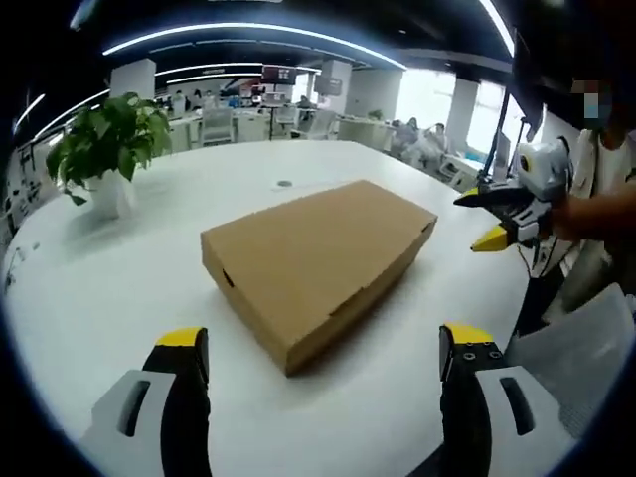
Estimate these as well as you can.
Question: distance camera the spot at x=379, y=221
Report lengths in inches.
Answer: 10.2in

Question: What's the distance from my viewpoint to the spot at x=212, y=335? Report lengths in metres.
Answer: 0.193m

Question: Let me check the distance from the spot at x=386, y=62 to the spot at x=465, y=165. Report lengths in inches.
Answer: 178.3in

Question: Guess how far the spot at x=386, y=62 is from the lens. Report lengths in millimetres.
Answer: 4035mm

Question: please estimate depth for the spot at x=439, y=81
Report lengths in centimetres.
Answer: 352.7cm

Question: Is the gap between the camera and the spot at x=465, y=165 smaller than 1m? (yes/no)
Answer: No

